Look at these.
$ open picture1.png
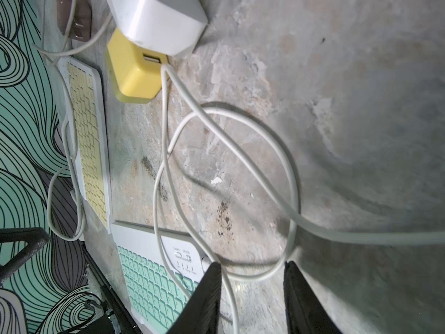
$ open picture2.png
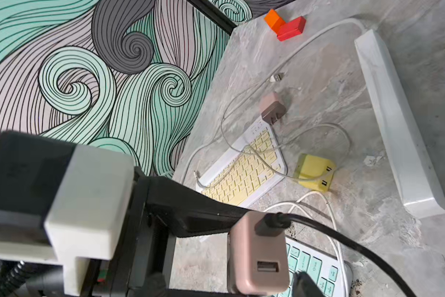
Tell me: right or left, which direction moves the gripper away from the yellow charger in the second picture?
Left.
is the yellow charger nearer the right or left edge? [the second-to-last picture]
Left.
